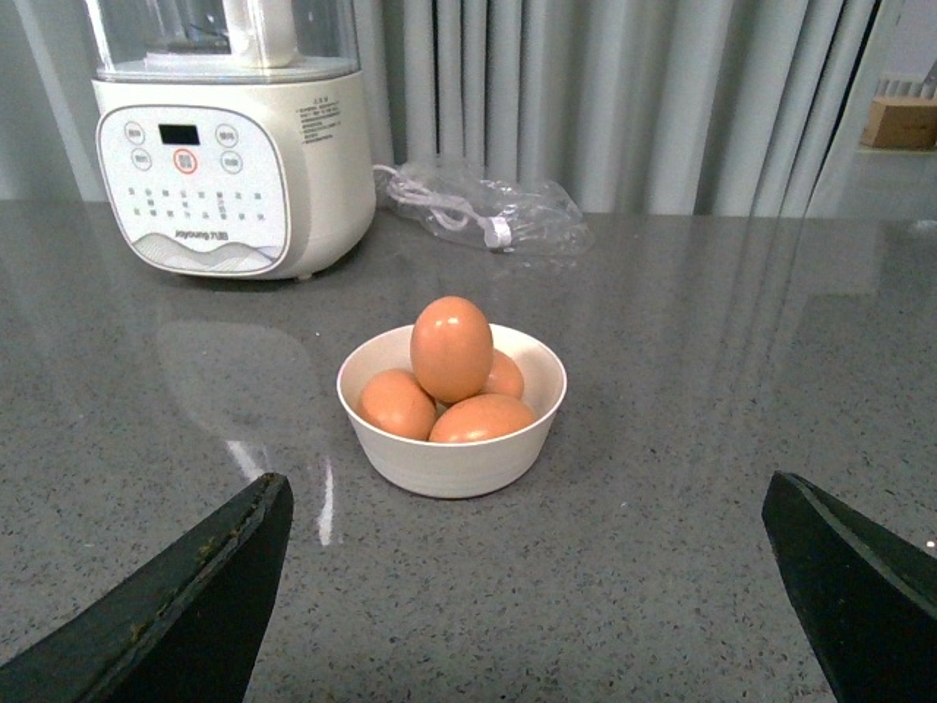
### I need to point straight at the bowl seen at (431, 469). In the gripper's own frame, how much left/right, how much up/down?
left 1.0 inches, down 4.3 inches

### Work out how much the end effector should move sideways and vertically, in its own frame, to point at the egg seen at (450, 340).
left 0.7 inches, down 2.6 inches

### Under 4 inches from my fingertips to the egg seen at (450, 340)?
no

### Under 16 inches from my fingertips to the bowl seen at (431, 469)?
yes

